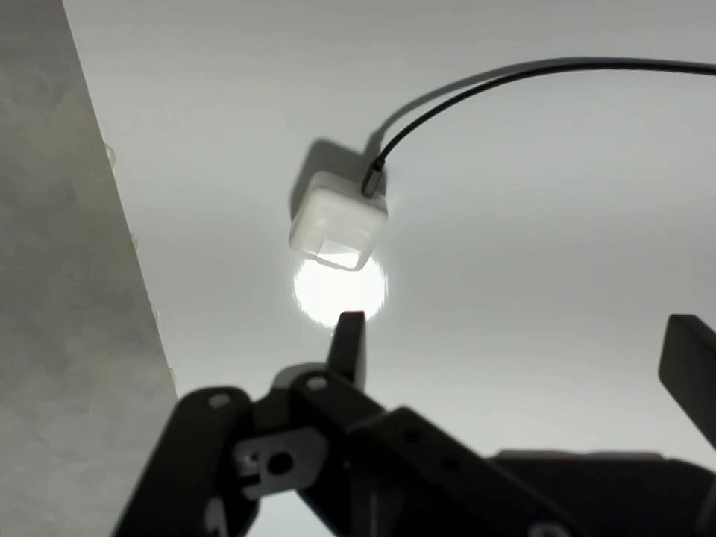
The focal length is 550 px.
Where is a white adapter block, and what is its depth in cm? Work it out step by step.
Pixel: (338, 222)
Edge pixels: (320, 261), (355, 184)
Span in the image = sqrt((355 - 320)**2 + (261 - 184)**2) = 85 px
True span ~ 4.6 cm
Depth = focal length * true span / span in the image = 550 * 4.6 / 85 = 29.8 cm
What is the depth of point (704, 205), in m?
0.340
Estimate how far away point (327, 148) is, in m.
0.299
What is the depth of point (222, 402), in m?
0.106
